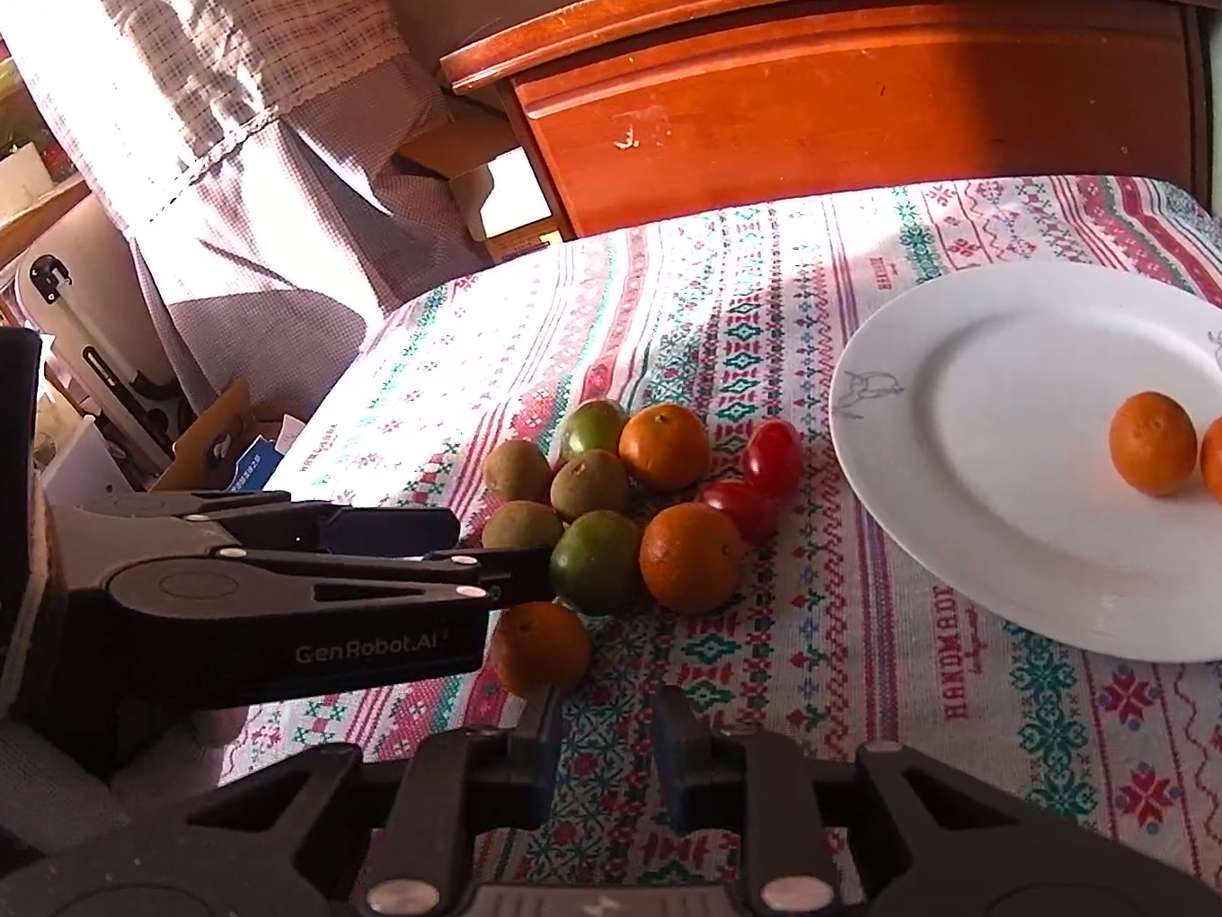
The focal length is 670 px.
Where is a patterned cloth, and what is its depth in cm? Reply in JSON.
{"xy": [730, 314], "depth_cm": 29.9}
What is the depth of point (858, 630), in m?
0.17
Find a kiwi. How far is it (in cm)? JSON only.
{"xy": [516, 472], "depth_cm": 25.5}
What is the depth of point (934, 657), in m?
0.16
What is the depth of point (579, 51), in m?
0.32
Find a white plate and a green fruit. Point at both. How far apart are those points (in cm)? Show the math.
White plate: pixel (979, 391), depth ≈ 21.4 cm
Green fruit: pixel (596, 557), depth ≈ 20.3 cm
Offset in the image plane ≈ 15.3 cm
Depth offset = 21.4 - 20.3 = 1.1 cm
Distance = √(offset in the image plane² + depth offset²) = √(15.3² + 1.1²) = 15.3 cm
